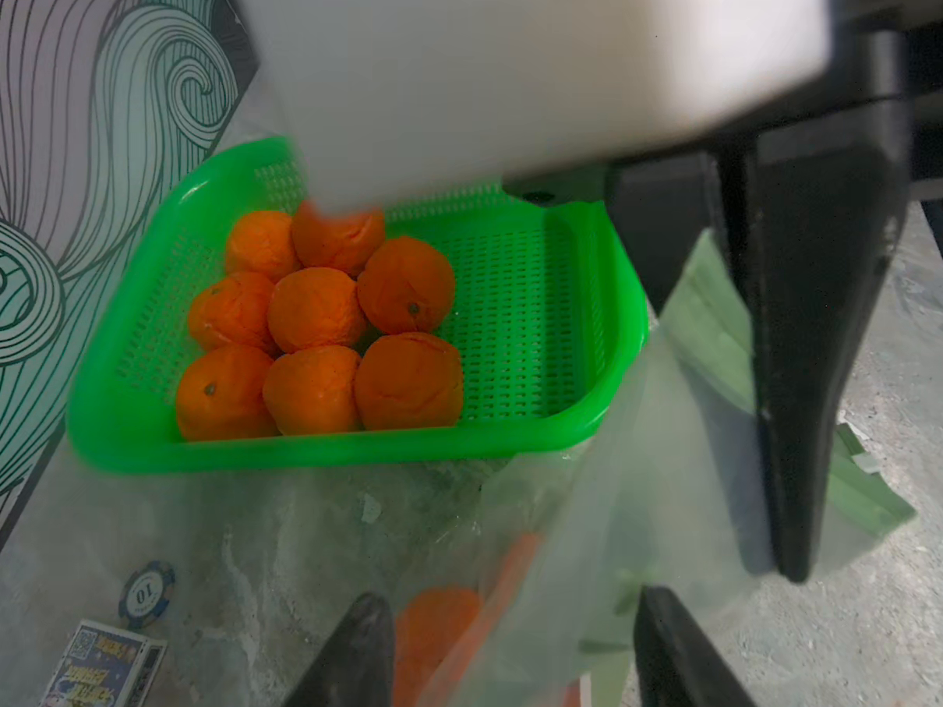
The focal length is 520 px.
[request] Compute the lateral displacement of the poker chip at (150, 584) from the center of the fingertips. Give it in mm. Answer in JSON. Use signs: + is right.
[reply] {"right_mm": -259}
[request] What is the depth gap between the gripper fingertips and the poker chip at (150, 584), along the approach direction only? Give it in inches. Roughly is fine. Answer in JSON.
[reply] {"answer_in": 7}
